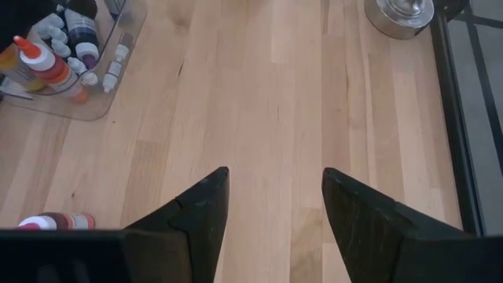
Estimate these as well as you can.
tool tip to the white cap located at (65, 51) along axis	28 centimetres
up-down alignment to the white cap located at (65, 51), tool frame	up 5 centimetres
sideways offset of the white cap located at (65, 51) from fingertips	left 27 centimetres
